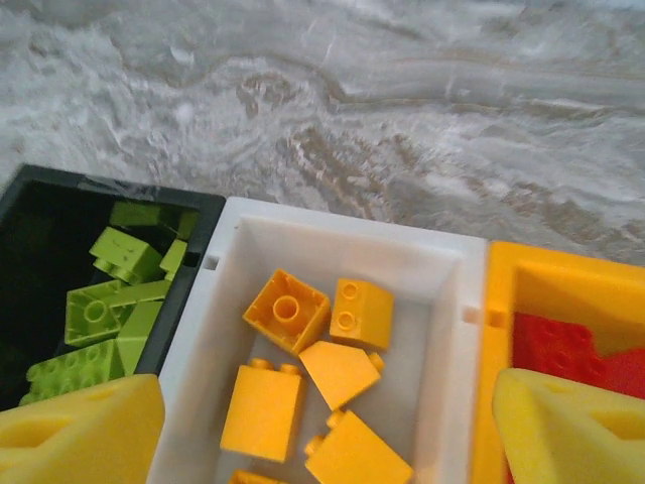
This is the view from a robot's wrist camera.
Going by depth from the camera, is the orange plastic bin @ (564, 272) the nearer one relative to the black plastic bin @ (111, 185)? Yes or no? Yes.
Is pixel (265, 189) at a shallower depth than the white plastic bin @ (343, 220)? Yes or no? No.
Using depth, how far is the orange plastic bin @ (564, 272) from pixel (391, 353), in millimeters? About 103 mm.
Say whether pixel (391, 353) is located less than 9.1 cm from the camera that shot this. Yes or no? No.
